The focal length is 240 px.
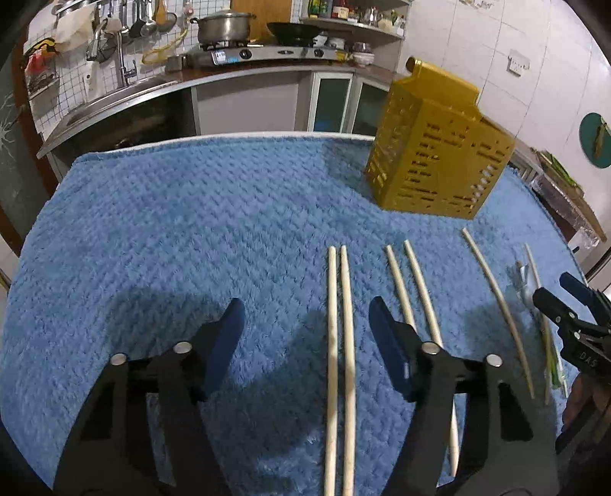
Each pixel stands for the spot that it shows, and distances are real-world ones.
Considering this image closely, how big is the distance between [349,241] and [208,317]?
5.32 inches

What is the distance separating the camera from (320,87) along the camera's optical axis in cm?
101.5

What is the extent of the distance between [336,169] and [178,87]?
71.2 cm

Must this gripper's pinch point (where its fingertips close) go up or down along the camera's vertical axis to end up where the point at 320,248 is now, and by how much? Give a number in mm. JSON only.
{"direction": "up", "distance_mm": 31}

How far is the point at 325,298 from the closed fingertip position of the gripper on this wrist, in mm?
46

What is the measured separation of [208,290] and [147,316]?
55 millimetres

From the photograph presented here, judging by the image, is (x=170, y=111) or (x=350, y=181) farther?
(x=170, y=111)

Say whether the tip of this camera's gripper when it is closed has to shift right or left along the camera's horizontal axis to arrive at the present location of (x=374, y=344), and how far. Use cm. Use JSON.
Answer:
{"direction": "right", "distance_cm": 5.0}

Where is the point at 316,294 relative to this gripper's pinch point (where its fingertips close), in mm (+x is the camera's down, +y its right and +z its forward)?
(4, 9, 44)

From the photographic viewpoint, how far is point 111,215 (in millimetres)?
195

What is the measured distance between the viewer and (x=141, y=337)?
0.131 meters

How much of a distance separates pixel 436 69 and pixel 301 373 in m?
0.322

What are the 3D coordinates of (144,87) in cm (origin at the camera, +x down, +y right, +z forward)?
(-61.5, -63.5, 61.2)

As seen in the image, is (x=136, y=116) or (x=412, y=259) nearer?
(x=412, y=259)

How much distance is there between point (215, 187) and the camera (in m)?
0.238

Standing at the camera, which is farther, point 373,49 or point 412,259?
point 373,49

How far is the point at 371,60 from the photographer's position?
1325mm

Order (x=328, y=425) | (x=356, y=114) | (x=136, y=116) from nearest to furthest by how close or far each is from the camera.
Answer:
(x=328, y=425) < (x=136, y=116) < (x=356, y=114)

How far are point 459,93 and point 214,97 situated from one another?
0.874 meters

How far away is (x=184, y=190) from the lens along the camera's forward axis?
23.1cm

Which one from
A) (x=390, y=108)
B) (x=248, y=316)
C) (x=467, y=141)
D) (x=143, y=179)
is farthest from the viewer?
(x=143, y=179)

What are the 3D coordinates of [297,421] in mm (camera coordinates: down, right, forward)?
(109, -5, 115)

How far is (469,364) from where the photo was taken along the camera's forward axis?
0.064 meters

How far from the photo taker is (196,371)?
6.4cm

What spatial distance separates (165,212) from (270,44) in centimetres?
128.9

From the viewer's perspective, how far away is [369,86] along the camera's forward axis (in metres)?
1.058

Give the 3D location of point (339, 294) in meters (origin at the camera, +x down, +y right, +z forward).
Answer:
(0.039, 0.026, 0.176)
